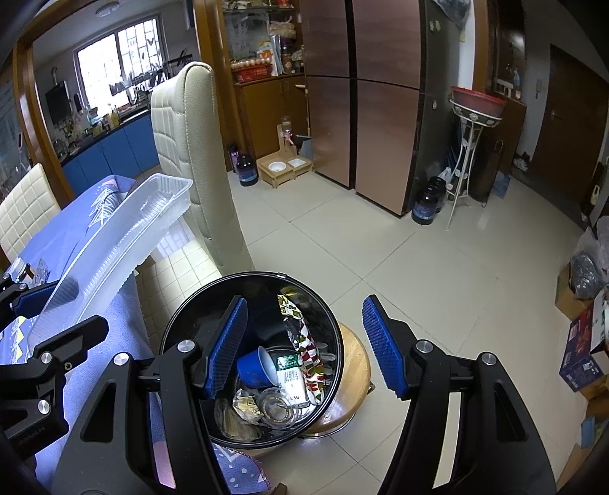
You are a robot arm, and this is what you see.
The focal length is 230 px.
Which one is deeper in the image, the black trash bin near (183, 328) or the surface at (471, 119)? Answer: the surface at (471, 119)
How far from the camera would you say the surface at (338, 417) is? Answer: around 36.0 cm
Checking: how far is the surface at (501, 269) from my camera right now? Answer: around 102.4 cm
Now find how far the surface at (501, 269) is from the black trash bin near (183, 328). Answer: around 153.1 cm
